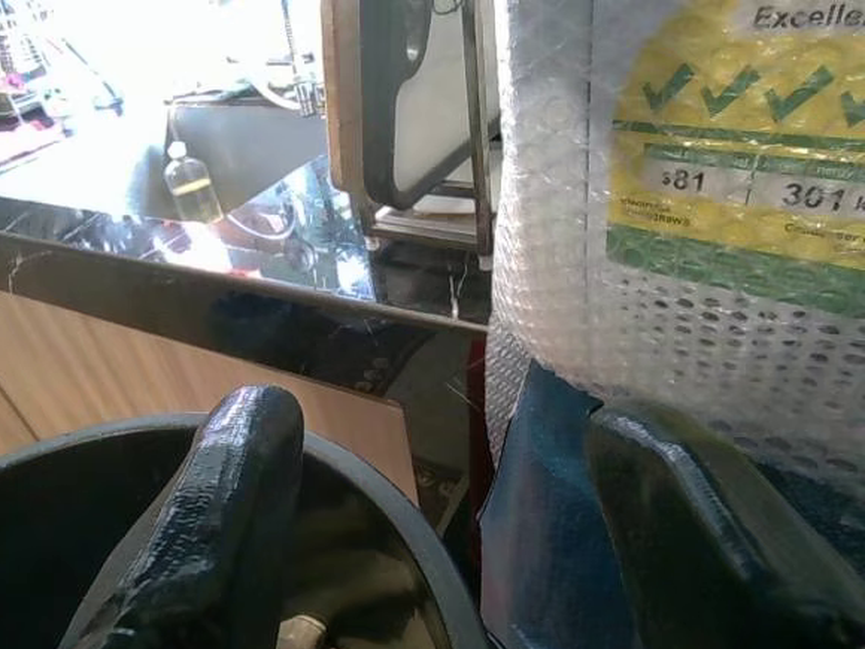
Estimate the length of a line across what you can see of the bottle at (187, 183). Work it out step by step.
Real size ≈ 6.5 cm
Endpoints: (170, 190), (209, 175)
Size in the image = √((209 - 170)² + (190 - 175)²) = 42 px
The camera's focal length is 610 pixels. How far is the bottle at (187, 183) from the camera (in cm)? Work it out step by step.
Distance = focal length · real size / size in the image = 610 · 6.5 / 42 = 94.4 cm
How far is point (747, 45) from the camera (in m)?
0.141
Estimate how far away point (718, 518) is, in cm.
6.6
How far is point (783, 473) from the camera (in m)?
0.208
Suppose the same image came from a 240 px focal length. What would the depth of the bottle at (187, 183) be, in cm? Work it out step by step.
Distance = focal length · real size / size in the image = 240 · 6.5 / 42 = 37.1 cm
